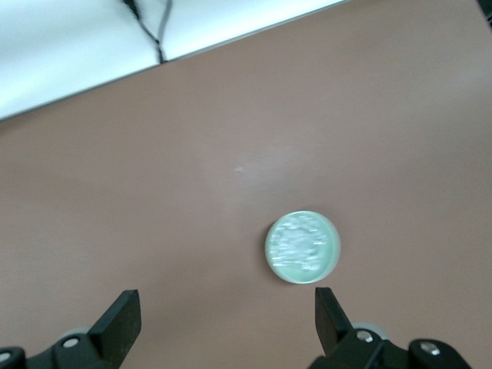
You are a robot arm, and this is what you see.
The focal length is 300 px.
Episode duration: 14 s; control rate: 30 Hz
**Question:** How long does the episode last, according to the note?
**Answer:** The episode lasts 14 s.

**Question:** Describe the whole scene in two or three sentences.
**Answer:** A small, round, pale green dish holding clear or whitish bits sits on a plain brownish tabletop. Two black gripper fingers with metal screws reach in from the bottom edge. Beyond the table's edge at the top left is a bright, pale area with a dark cable.

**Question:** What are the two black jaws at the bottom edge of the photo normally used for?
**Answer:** Gripping and picking up objects

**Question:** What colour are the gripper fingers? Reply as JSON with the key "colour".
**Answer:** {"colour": "black"}

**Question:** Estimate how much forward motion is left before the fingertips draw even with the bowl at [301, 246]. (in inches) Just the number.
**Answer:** 16.1

